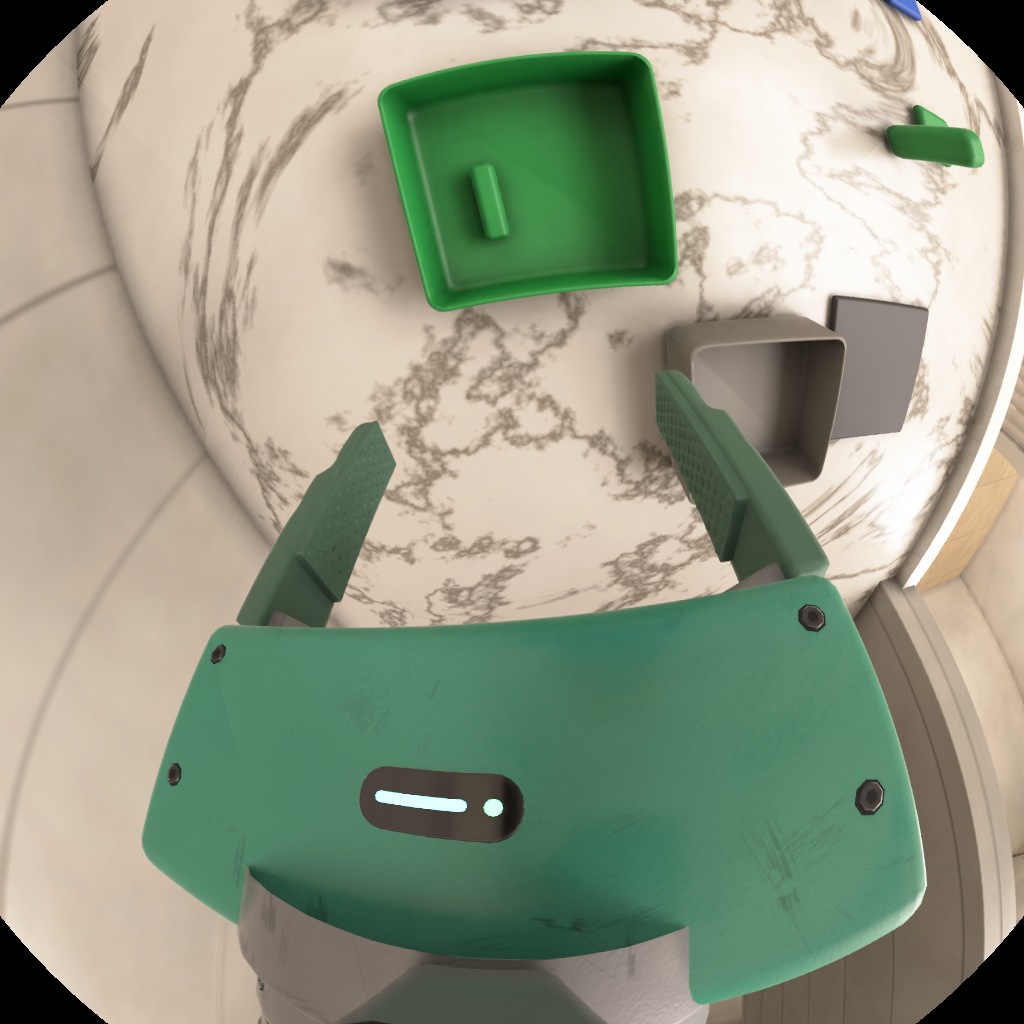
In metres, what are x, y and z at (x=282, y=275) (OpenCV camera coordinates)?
(-0.164, -0.169, 0.212)

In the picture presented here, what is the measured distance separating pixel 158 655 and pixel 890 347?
27.02 inches

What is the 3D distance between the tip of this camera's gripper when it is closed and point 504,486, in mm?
198

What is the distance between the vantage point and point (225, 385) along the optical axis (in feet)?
0.874

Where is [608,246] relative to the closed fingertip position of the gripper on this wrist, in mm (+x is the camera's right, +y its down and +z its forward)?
(60, -133, 62)

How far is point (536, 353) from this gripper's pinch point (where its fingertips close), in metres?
0.141

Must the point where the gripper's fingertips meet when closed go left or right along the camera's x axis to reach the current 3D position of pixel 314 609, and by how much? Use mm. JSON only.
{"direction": "left", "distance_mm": 56}

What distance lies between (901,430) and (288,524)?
526 mm

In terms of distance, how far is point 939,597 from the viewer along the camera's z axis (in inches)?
83.47

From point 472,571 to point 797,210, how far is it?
446mm

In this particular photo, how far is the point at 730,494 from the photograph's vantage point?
77mm

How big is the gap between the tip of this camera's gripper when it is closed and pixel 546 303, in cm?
14.1

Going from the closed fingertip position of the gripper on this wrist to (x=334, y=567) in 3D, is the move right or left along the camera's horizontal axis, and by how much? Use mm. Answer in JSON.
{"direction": "left", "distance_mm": 52}

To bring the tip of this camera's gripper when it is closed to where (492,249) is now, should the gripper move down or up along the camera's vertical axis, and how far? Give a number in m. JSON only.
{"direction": "up", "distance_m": 0.130}

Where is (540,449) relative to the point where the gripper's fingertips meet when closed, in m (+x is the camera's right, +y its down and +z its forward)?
(0.022, -0.016, 0.172)

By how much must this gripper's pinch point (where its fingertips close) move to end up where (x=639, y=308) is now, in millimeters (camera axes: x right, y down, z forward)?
(86, -104, 92)

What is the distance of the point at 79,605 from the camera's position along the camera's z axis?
0.153 meters

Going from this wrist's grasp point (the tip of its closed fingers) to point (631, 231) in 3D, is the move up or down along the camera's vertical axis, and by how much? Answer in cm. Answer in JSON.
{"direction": "up", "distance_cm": 14.2}

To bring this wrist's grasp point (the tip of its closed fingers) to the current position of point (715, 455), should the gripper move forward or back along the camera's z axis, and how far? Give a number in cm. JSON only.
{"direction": "back", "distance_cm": 5.6}

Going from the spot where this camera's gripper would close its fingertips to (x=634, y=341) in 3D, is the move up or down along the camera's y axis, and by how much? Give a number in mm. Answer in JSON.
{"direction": "up", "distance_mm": 86}
